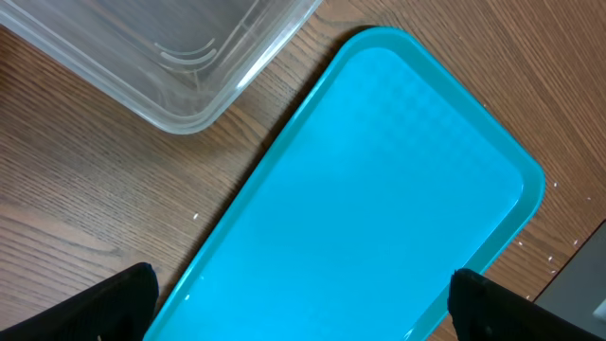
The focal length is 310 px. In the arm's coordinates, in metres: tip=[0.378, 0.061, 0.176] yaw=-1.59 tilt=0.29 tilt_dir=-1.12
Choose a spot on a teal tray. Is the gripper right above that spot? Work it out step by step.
Teal tray: pixel (390, 195)
Spot straight below the gripper: (247, 144)
Gap right in the image ≈ 0.141 m
Gap up in the image ≈ -0.060 m
Image right, in the arm's axes = (cos(yaw), sin(yaw)) = (cos(-1.59), sin(-1.59)) = (-0.019, -1.000)
Image up, in the arm's axes = (-sin(yaw), cos(yaw)) = (1.000, -0.019)
Move = gap right × image right + gap up × image up = 0.141 × (-0.019, -1.000) + (-0.060) × (1.000, -0.019) = (-0.063, -0.140) m
Goal = tip + move = (0.378, 0.061) + (-0.063, -0.140) = (0.315, -0.079) m
Distance to move = √((-0.063)² + (-0.140)²) = 0.154 m
Lined up (within 0.02 m)? 0.154 ≥ 0.02, so no
